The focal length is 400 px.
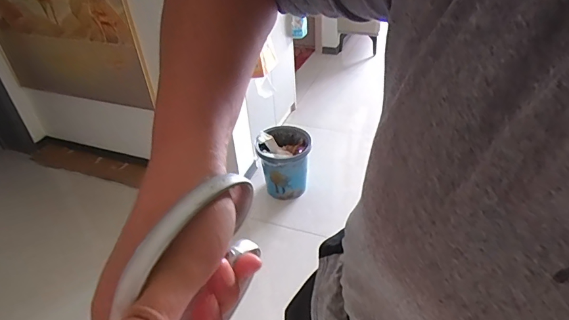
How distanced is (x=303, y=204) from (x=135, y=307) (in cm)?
173.3

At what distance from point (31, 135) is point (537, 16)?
8.830 feet

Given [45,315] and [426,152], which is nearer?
[426,152]

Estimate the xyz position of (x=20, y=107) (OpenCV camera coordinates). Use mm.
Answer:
(-1419, -281, 2161)

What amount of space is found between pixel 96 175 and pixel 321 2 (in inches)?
85.34

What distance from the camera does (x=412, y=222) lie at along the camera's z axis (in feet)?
0.689

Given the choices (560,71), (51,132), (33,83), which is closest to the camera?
(560,71)

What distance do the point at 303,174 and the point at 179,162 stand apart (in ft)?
5.329

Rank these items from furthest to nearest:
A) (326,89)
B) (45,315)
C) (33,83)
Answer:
(326,89) → (33,83) → (45,315)

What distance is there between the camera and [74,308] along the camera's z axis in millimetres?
1636

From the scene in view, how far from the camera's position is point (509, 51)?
0.176 m

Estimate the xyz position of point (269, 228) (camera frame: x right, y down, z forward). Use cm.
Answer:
(-6.7, 29.6, 173.4)

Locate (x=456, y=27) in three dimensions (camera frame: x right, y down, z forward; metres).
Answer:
(0.086, -0.066, 0.199)

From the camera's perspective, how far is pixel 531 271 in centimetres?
17.7

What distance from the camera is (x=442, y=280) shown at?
19.8 centimetres

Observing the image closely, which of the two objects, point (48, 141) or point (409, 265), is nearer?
point (409, 265)

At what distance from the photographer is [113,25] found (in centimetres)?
162.2

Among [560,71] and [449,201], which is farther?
[449,201]

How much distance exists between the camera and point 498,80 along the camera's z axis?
0.180 meters

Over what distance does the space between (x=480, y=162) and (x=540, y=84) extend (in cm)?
4.1

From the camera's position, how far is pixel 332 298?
43.1 centimetres

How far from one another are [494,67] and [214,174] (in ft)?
0.464

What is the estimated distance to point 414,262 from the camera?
210 millimetres
